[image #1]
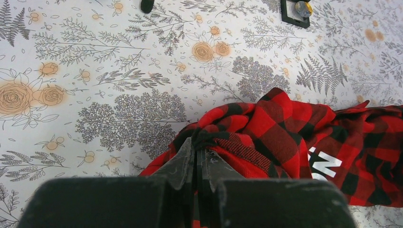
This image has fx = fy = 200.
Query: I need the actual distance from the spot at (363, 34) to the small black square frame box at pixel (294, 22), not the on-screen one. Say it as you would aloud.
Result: Twenty-four centimetres
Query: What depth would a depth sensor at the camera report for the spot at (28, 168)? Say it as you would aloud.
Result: Twenty-five centimetres
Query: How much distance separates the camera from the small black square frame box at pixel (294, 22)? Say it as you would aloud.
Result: Forty-five centimetres
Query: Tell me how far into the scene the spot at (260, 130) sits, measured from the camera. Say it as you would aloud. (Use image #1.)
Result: Twenty-four centimetres
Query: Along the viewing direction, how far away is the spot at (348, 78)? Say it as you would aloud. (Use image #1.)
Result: Forty-eight centimetres
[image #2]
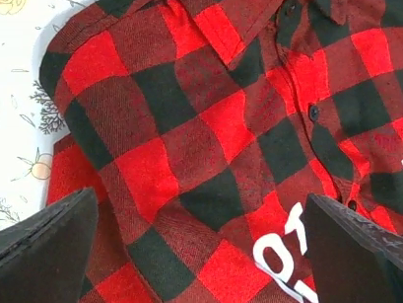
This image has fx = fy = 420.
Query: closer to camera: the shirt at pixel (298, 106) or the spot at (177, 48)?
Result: The spot at (177, 48)
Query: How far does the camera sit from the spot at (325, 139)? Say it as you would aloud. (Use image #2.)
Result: Thirty-two centimetres
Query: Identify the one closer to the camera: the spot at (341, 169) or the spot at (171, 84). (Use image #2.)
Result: The spot at (171, 84)
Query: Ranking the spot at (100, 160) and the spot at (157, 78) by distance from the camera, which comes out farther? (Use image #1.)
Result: The spot at (157, 78)
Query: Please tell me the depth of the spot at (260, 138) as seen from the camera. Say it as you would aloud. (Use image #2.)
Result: Twenty-nine centimetres
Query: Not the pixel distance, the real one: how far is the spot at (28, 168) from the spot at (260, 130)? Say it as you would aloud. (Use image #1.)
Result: Twenty-eight centimetres
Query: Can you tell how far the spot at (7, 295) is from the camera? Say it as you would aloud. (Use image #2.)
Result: Eight centimetres
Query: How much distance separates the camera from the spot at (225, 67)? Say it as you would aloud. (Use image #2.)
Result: Twenty-seven centimetres
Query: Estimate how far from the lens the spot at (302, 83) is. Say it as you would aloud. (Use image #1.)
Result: Forty-two centimetres
